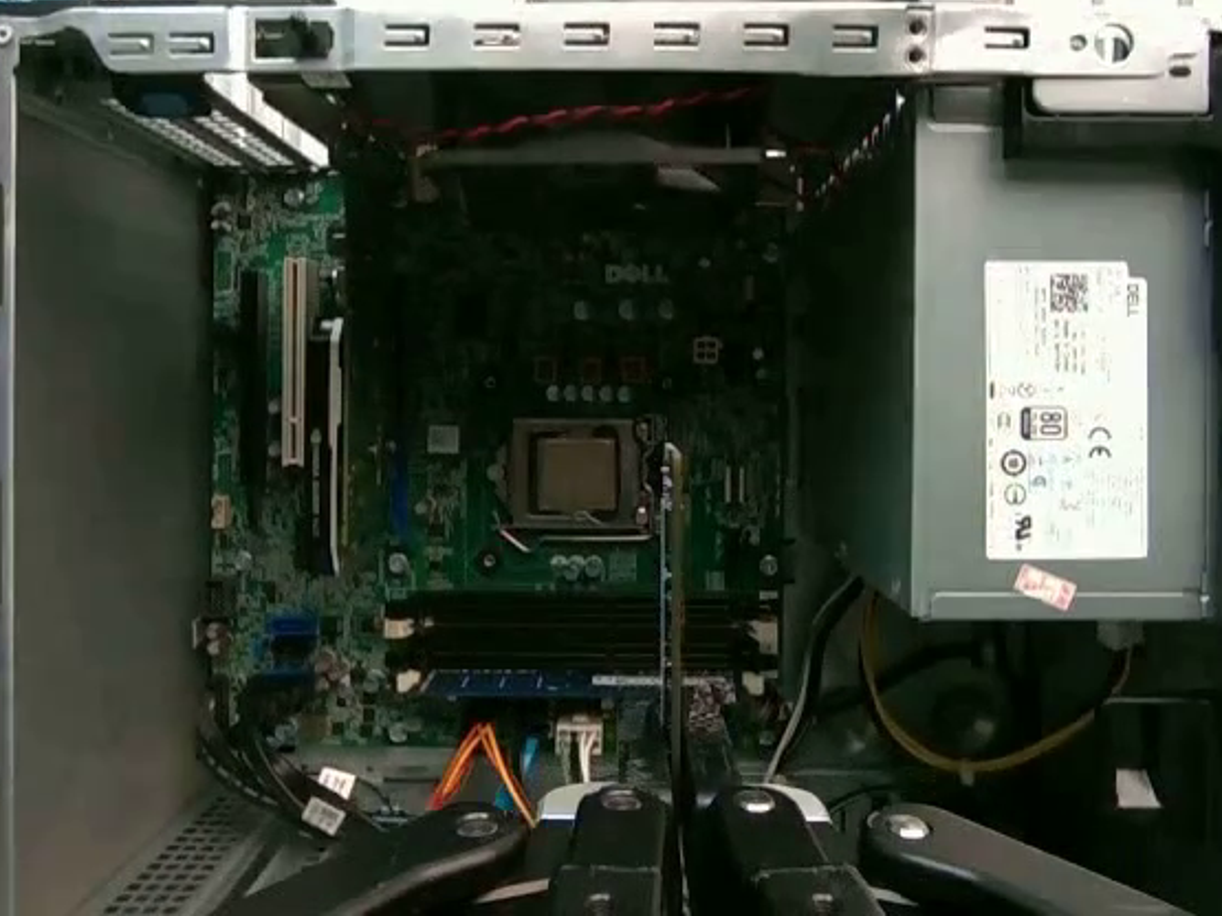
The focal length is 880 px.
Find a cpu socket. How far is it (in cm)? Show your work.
Location: (577, 470)
Edge pixels: (509, 475), (641, 475)
Apparent size = 641 - 509 = 132 px
Actual size ~ 5.5 cm
Depth = focal length * actual size / apparent size = 880 * 5.5 / 132 = 36.7 cm
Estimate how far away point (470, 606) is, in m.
0.366
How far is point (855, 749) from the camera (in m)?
0.379
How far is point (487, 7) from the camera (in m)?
0.213
